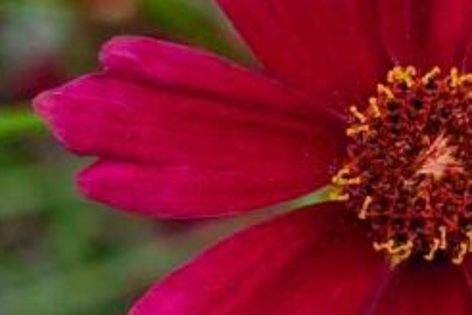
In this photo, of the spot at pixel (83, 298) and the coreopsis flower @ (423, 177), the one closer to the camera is the coreopsis flower @ (423, 177).
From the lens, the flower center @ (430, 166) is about 14 cm away.
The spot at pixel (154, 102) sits 13 cm from the camera.
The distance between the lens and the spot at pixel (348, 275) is 13 cm.
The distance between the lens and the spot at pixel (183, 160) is 13 cm.
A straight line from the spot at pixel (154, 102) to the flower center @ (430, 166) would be 2 cm long.
